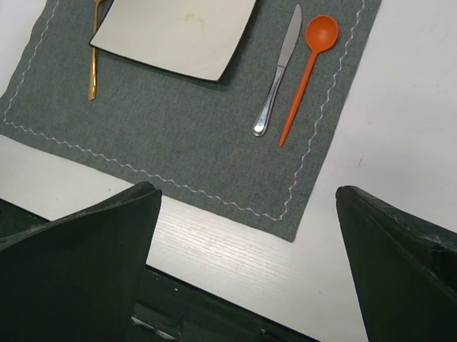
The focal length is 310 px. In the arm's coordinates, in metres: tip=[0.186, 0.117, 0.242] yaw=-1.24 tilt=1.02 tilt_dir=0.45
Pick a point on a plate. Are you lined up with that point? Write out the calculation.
Plate: pixel (183, 9)
Spot straight below the gripper: (286, 192)
Gap right in the image ≈ -0.143 m
Gap up in the image ≈ 0.256 m
Image right, in the arm's axes = (cos(yaw), sin(yaw)) = (cos(-1.24), sin(-1.24)) = (0.325, -0.946)
Image up, in the arm's axes = (-sin(yaw), cos(yaw)) = (0.946, 0.325)
Move = gap right × image right + gap up × image up = -0.143 × (0.325, -0.946) + 0.256 × (0.946, 0.325) = (0.196, 0.218) m
New position = tip + move = (0.186, 0.117) + (0.196, 0.218) = (0.382, 0.335) m
Distance to move = √(0.196² + 0.218²) = 0.293 m
Lined up (within 0.02 m)? 0.293 ≥ 0.02, so no
